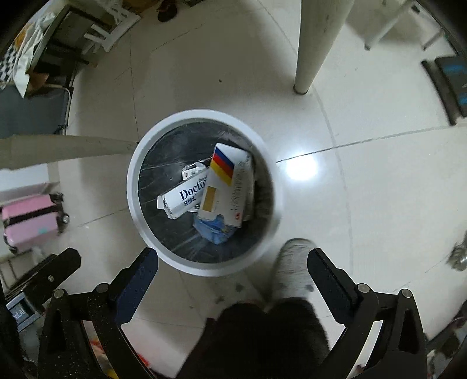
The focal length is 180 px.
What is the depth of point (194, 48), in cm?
43.3
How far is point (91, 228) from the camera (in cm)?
67.2
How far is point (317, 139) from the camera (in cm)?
41.1
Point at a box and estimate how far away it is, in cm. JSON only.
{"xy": [227, 188], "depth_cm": 28.5}
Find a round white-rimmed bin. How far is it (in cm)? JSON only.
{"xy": [185, 137], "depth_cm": 27.5}
